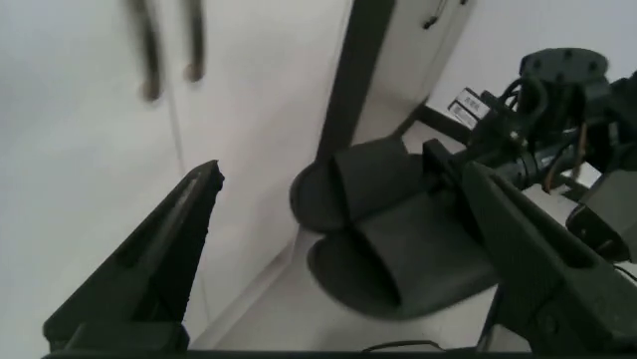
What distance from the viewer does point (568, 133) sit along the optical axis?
25.3cm

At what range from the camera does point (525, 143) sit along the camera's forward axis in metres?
0.253

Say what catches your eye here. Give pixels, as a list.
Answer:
- black slippers (398,229)

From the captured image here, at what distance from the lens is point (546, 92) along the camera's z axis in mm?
246
